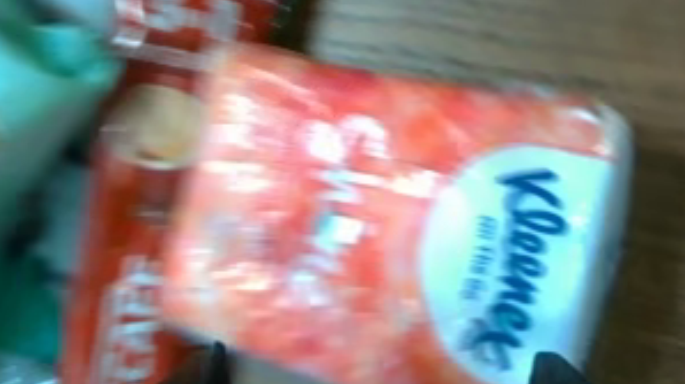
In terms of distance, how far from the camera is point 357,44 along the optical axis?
5.94 inches

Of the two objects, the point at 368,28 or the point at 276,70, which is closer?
the point at 276,70

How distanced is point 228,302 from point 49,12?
8.5 cm

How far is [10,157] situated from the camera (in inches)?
5.64

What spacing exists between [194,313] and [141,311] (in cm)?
2.0

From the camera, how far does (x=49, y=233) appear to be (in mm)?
170

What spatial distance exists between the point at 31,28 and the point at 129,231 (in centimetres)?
4.4

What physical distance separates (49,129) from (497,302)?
0.294 feet

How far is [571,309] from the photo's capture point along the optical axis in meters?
0.109

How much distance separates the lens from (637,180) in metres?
0.128

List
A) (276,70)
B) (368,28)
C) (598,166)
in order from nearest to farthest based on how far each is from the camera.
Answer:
1. (598,166)
2. (276,70)
3. (368,28)

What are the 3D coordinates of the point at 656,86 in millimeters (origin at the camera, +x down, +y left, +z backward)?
(-18, -55, -126)

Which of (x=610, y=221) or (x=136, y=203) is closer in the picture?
(x=610, y=221)

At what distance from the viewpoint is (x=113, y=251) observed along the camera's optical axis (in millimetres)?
152

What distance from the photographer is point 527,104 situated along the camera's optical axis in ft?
0.368

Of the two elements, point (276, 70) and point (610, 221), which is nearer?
point (610, 221)

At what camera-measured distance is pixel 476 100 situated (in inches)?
4.53

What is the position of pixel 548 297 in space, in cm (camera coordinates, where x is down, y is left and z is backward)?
(1.5, -3.0, -10.9)

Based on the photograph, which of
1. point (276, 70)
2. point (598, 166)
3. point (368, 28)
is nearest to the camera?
point (598, 166)

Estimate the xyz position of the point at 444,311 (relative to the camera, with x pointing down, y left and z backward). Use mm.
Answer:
(18, -16, -115)

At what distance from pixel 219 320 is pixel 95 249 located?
0.037 meters

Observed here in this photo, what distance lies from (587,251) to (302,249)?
0.149ft

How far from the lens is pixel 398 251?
118 mm
